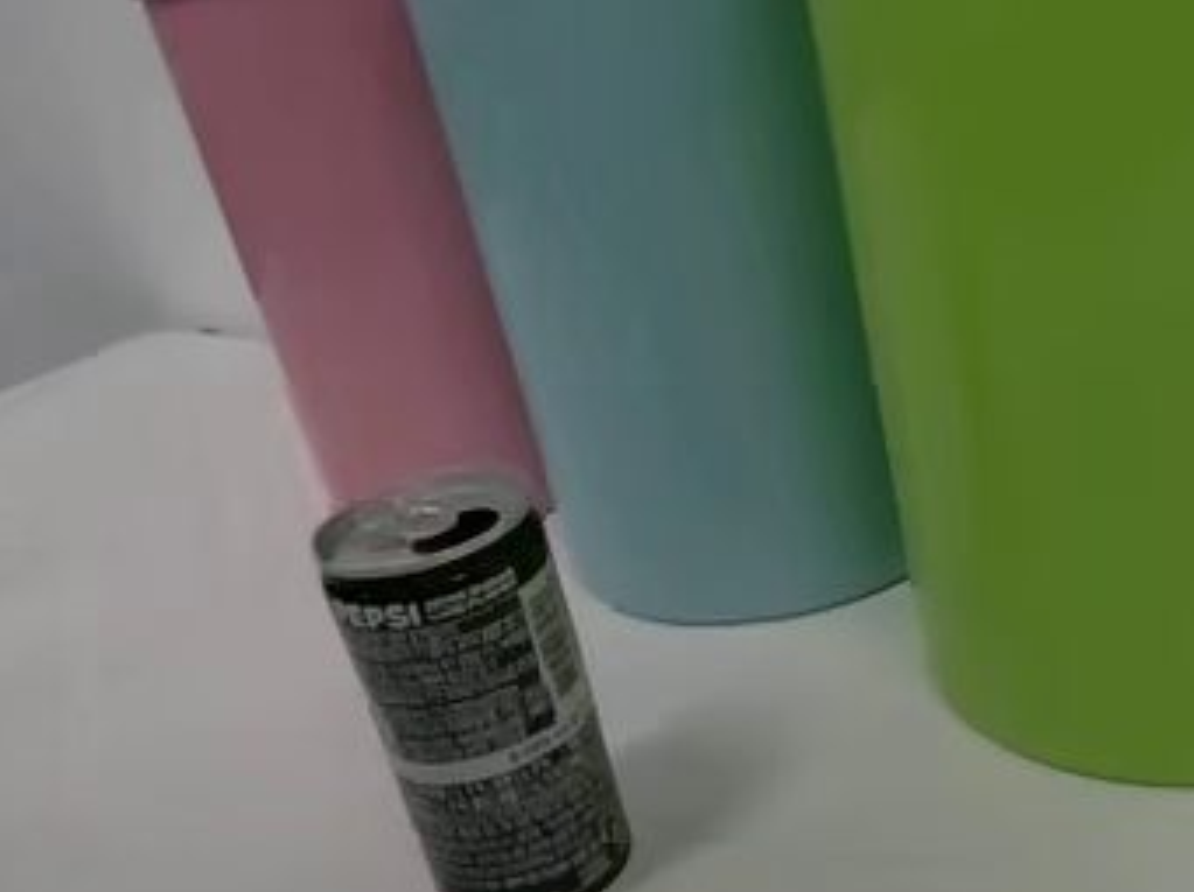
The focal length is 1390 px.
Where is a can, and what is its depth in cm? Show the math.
Pixel: (460, 627)
Opposite edges: (384, 734), (583, 667)
Apparent size = √((583 − 384)² + (734 − 667)²) = 210 px
Physical size ≈ 4.8 cm
Distance from the camera = focal length × physical size ÷ apparent size = 1390 × 4.8 ÷ 210 = 31.8 cm
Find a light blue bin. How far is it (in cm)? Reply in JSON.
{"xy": [642, 145], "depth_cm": 37.6}
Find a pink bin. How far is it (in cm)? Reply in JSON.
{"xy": [320, 131], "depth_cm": 47.9}
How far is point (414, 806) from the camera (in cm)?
33.0
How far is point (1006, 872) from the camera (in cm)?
32.2
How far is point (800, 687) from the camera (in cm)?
41.4
